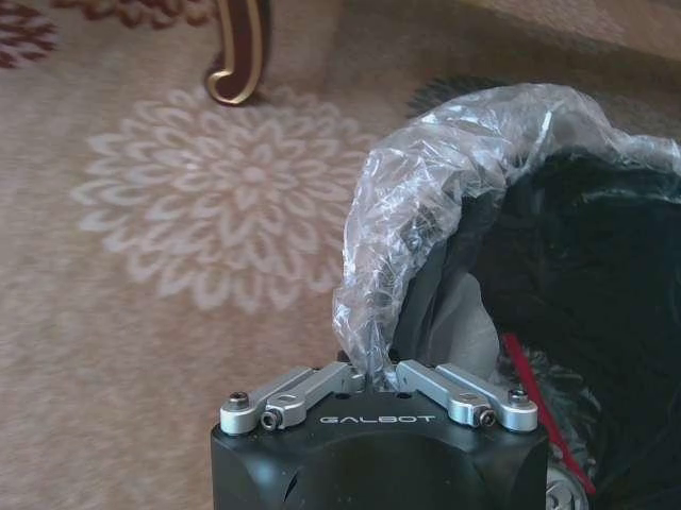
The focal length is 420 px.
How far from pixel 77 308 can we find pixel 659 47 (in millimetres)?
1540

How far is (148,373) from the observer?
42.9 cm

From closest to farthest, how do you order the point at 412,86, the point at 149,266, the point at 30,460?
the point at 30,460, the point at 149,266, the point at 412,86

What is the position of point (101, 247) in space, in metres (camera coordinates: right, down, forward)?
(-0.289, -0.018, 0.498)

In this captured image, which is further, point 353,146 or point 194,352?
point 353,146

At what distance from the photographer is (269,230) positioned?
56.1 cm

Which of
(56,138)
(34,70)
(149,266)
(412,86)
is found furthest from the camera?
(412,86)

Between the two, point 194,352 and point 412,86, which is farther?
point 412,86

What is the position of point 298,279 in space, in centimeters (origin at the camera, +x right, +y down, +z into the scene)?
(-5.7, 2.3, 52.8)

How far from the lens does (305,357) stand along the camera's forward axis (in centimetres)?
47.4

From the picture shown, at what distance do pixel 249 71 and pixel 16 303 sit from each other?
436mm

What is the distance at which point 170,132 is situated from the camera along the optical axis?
0.623m

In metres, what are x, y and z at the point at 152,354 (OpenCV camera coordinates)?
(-0.202, 0.098, 0.441)

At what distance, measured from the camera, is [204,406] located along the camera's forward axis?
423mm

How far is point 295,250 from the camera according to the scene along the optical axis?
551mm

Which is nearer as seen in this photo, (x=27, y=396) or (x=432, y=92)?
(x=27, y=396)

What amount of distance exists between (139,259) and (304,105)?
1.281ft

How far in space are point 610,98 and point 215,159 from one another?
2.966ft

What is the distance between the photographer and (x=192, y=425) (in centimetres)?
41.1

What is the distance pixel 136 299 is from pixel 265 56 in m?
0.403

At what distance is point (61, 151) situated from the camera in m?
0.563

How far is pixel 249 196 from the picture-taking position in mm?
587

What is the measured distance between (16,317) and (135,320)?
116mm
